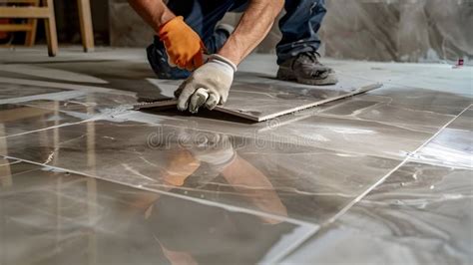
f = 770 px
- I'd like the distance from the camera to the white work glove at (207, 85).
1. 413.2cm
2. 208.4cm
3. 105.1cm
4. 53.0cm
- 2
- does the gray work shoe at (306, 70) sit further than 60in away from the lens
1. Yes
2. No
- 1
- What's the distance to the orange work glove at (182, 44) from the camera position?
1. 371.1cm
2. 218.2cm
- 2
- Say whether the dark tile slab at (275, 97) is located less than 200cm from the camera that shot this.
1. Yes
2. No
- 2
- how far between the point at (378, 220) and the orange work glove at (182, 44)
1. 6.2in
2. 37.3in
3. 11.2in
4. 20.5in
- 2
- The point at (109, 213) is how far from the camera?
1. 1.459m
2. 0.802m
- 1
